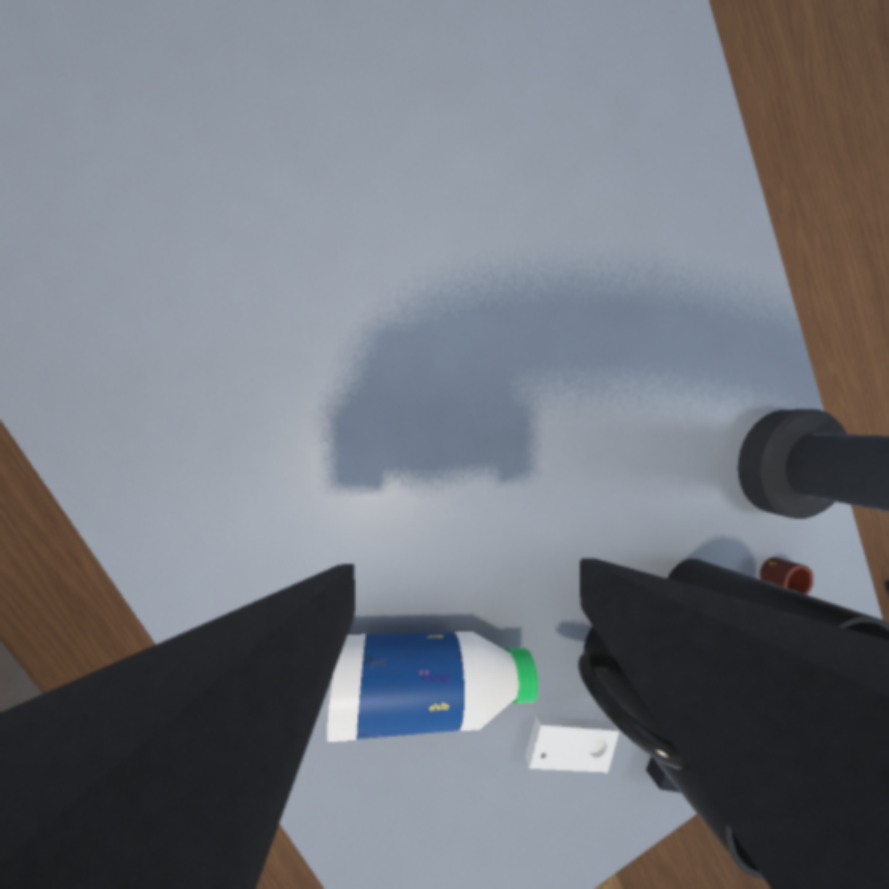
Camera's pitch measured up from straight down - 11°
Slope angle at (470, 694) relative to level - 22°
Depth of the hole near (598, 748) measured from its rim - 0.4 cm
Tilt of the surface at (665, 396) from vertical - 90°
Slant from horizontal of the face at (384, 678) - 44°
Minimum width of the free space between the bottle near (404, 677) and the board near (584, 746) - 5.2 cm
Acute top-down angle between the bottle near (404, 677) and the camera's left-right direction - 5°
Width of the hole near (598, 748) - 1.6 cm
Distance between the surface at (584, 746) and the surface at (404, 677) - 18.3 cm
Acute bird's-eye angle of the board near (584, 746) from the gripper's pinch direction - 15°
